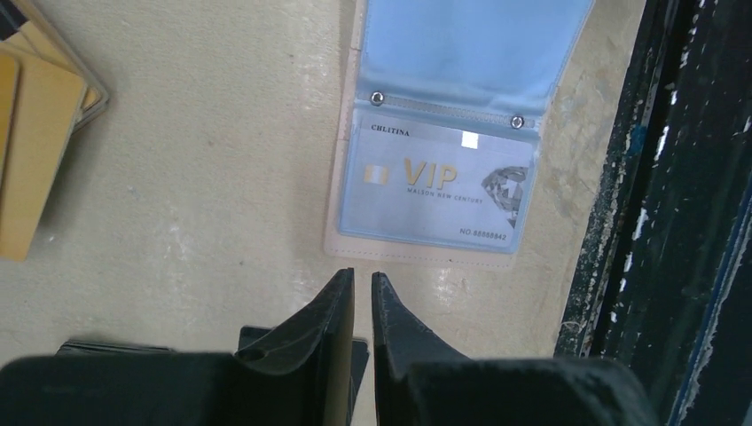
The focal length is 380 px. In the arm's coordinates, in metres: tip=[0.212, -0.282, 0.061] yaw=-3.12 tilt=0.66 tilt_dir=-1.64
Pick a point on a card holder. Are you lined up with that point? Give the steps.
Card holder: pixel (460, 64)
Spot straight below the gripper: (358, 243)
Error right in the picture ≈ 0.050 m
Error up in the picture ≈ 0.090 m
Picture right, in the arm's axes = (cos(yaw), sin(yaw)) = (cos(-3.12), sin(-3.12)) = (-1.000, -0.022)
Picture up, in the arm's axes = (-sin(yaw), cos(yaw)) = (0.022, -1.000)
Move = error right × picture right + error up × picture up = 0.050 × (-1.000, -0.022) + 0.090 × (0.022, -1.000) = (-0.048, -0.091) m
Goal = tip + move = (0.212, -0.282) + (-0.048, -0.091) = (0.164, -0.373) m
Distance to move = √((-0.048)² + (-0.091)²) = 0.103 m
Lined up (within 0.02 m)? 0.103 ≥ 0.02, so no
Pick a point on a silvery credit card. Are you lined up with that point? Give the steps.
Silvery credit card: pixel (440, 179)
Spot straight below the gripper: (358, 243)
Error right in the picture ≈ 0.043 m
Error up in the picture ≈ 0.033 m
Picture right, in the arm's axes = (cos(yaw), sin(yaw)) = (cos(-3.12), sin(-3.12)) = (-1.000, -0.022)
Picture up, in the arm's axes = (-sin(yaw), cos(yaw)) = (0.022, -1.000)
Move = error right × picture right + error up × picture up = 0.043 × (-1.000, -0.022) + 0.033 × (0.022, -1.000) = (-0.042, -0.034) m
Goal = tip + move = (0.212, -0.282) + (-0.042, -0.034) = (0.170, -0.316) m
Distance to move = √((-0.042)² + (-0.034)²) = 0.054 m
Lined up (within 0.02 m)? 0.054 ≥ 0.02, so no
